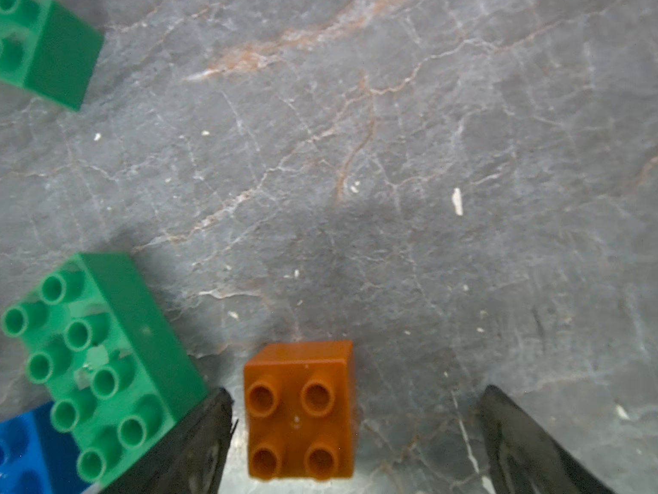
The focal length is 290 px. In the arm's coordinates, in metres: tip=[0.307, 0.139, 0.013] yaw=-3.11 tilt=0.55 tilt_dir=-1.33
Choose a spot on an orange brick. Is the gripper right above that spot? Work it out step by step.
Orange brick: pixel (300, 407)
Spot straight below the gripper: (357, 400)
Error right in the image ≈ -0.015 m
Error up in the image ≈ 0.003 m
Image right, in the arm's axes = (cos(yaw), sin(yaw)) = (cos(-3.11), sin(-3.11)) = (-1.000, -0.032)
Image up, in the arm's axes = (-sin(yaw), cos(yaw)) = (0.032, -1.000)
Move = error right × image right + error up × image up = -0.015 × (-1.000, -0.032) + 0.003 × (0.032, -1.000) = (0.015, -0.003) m
Goal = tip + move = (0.307, 0.139) + (0.015, -0.003) = (0.322, 0.136) m
Length of the move = √(0.015² + (-0.003)²) = 0.015 m
Lined up (within 0.02 m)? 0.015 < 0.02, so yes
